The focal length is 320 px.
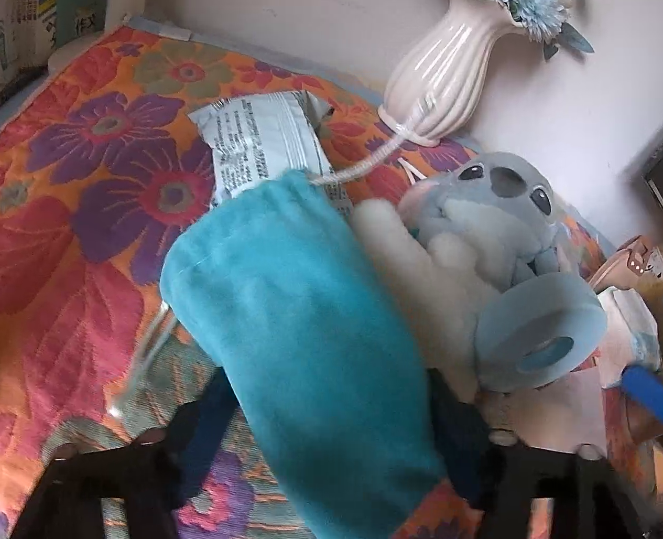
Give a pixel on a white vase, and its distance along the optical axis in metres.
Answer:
(439,79), 0.238 metres

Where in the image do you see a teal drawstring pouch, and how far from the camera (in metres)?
(307,348), 0.092 metres

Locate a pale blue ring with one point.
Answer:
(539, 336)

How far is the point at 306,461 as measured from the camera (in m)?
0.081

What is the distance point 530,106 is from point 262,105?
40.7cm

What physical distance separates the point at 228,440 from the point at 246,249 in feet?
0.234

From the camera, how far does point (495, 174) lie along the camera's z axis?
156 mm

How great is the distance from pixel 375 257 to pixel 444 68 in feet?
0.717

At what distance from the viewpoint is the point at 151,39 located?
22.5 cm

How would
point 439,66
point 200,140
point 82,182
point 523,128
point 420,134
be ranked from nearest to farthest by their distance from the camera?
point 82,182, point 200,140, point 439,66, point 420,134, point 523,128

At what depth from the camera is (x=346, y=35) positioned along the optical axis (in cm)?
31.6

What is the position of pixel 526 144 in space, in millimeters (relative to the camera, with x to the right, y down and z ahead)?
(297, -195, 402)

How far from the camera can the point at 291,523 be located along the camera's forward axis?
3.71 inches

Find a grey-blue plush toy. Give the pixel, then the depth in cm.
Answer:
[496,212], 15.1 cm

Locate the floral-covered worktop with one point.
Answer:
(41, 232)

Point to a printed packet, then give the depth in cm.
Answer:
[266, 143], 13.6 cm

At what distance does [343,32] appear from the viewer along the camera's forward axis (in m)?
0.313

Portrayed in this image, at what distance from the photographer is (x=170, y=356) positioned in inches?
4.47

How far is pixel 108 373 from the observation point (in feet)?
0.325

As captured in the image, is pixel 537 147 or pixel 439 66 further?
pixel 537 147

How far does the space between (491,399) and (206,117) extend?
20.2 centimetres

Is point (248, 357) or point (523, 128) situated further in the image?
point (523, 128)

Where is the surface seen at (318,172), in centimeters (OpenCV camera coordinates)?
(-0.6, -4.3, 13.9)
